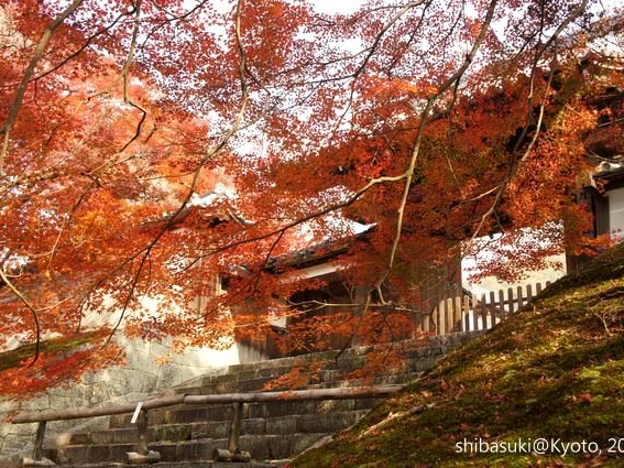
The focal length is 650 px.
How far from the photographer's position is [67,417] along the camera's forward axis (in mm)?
9390

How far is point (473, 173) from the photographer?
11.6 m

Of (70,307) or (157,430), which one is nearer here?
(157,430)

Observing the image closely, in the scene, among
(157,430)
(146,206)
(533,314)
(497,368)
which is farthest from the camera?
(146,206)

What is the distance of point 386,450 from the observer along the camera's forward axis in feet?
13.3

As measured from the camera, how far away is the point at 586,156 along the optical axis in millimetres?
12103

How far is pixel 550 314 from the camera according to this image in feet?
17.1

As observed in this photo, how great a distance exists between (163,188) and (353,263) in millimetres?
8095

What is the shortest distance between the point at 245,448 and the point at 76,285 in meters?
8.54

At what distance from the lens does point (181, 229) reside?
54.0 ft

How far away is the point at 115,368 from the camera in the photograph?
14339 mm

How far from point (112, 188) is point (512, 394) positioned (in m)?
12.2

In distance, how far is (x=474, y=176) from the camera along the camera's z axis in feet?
38.1

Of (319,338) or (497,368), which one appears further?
(319,338)

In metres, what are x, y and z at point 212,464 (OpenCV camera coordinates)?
(-1.09, 2.53, 7.14)

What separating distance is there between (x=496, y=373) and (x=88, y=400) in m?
11.2

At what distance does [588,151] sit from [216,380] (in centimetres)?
879

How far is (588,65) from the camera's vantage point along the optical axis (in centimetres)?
1196

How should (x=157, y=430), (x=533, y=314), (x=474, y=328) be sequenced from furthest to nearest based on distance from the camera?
(x=474, y=328), (x=157, y=430), (x=533, y=314)

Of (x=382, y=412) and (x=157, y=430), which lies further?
(x=157, y=430)

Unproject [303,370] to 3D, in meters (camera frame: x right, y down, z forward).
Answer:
(-0.16, 2.52, 12.01)

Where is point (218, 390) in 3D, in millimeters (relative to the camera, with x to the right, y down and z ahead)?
(-1829, 3057, 12703)

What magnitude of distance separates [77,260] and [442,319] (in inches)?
302
